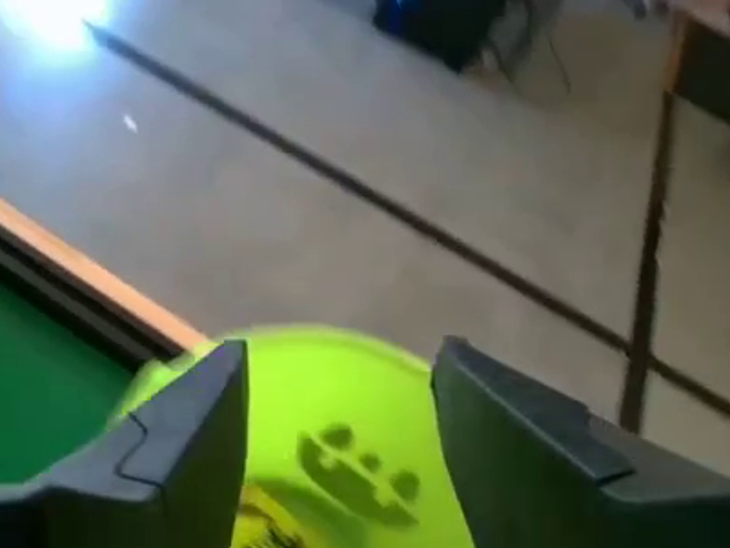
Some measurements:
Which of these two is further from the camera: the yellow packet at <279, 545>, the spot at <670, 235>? the spot at <670, 235>
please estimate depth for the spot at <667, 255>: around 2.27 meters
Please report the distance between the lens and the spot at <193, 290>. around 1.39 meters
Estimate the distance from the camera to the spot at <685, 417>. around 1.76 meters
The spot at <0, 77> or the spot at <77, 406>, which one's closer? the spot at <77, 406>
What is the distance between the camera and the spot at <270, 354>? around 0.21 meters
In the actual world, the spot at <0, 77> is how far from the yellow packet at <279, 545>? around 1.82 meters
